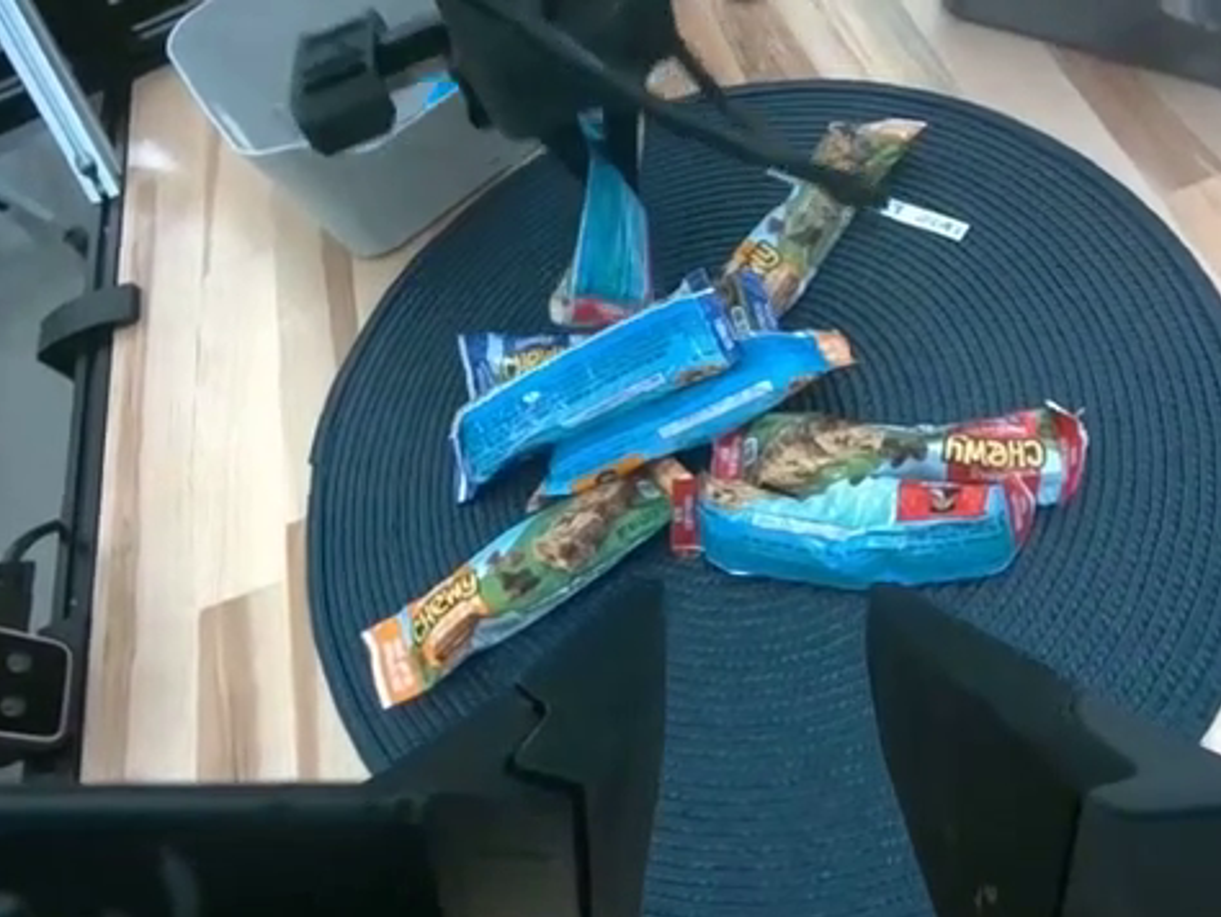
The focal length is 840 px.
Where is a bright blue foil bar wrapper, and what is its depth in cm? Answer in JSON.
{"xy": [665, 349], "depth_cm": 31.0}
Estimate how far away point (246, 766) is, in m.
0.325
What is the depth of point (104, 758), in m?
0.341
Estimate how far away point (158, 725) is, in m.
0.342
